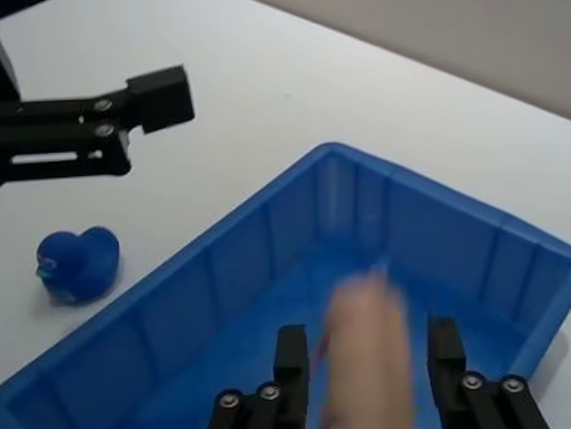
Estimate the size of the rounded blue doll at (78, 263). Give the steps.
Physical span ≈ 4.5 cm
Edges: (75, 233), (84, 303)
Span in pixels = √((84 − 75)² + (303 − 233)²) = 71 px
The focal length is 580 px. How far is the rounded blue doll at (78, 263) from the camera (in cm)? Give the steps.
Depth = focal length × physical span ÷ span in pixels = 580 × 4.5 ÷ 71 = 36.8 cm
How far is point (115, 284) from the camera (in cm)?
37.6
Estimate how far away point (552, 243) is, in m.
0.309
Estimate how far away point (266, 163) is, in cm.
47.6
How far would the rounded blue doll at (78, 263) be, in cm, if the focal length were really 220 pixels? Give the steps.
Depth = focal length × physical span ÷ span in pixels = 220 × 4.5 ÷ 71 = 13.9 cm
